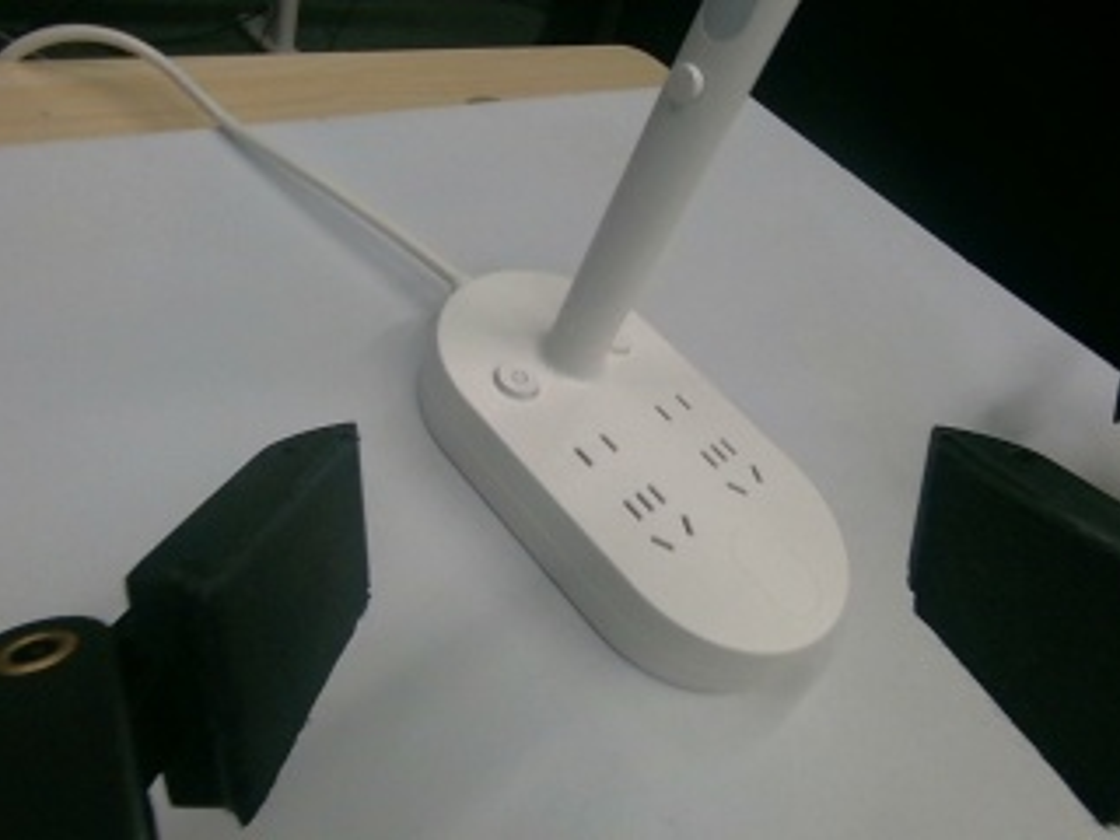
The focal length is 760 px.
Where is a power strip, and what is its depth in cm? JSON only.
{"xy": [677, 526], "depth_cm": 24.6}
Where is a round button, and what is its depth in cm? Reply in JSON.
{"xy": [516, 379], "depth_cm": 26.2}
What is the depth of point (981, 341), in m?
0.491
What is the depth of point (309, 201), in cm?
33.5
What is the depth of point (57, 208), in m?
0.281
